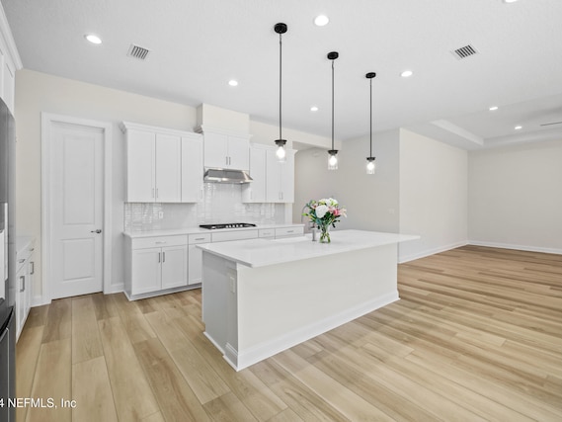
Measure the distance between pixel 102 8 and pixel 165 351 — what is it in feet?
9.73

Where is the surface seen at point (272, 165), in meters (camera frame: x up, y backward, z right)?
(0.88, -5.40, -0.17)

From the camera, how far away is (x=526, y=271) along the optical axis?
5368 mm

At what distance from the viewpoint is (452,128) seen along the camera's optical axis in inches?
250

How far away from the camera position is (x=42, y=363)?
229cm

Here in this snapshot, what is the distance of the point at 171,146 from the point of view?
419 cm

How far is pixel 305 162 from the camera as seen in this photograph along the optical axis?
8459 mm

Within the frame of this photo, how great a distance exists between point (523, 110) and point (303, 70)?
15.6 feet

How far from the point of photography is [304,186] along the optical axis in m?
8.49

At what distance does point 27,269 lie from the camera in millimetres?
2933

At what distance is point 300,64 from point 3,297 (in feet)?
10.6

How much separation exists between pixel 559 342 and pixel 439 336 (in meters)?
1.09

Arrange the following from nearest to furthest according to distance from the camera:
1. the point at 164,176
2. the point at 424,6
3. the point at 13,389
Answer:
the point at 13,389
the point at 424,6
the point at 164,176

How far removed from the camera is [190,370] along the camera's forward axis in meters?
2.20

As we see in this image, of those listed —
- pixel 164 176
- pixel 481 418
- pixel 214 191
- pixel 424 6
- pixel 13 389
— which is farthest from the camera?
pixel 214 191

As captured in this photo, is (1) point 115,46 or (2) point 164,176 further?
(2) point 164,176

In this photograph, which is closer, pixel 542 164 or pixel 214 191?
pixel 214 191

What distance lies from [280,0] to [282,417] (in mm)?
2982

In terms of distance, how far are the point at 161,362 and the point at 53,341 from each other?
1.19m

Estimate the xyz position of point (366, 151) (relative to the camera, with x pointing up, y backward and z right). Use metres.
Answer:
(1.41, -6.55, 2.05)

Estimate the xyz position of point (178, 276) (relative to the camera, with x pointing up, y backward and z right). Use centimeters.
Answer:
(-93, -399, -147)

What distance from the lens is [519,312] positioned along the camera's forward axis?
335cm

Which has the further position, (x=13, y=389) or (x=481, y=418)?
(x=481, y=418)
